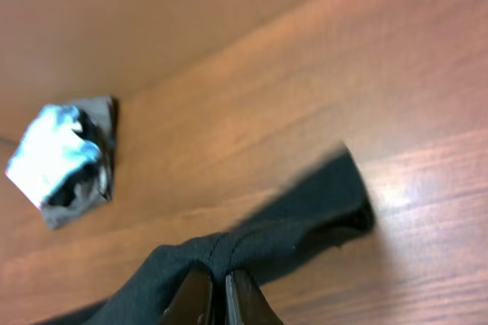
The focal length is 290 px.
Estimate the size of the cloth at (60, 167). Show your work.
True size ≈ 31.6 cm
Edge pixels: (60, 105), (60, 226)
Size in the image = 226 - 105 = 121 px
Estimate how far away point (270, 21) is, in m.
0.637
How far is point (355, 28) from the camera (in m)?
0.521
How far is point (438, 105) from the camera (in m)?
0.409
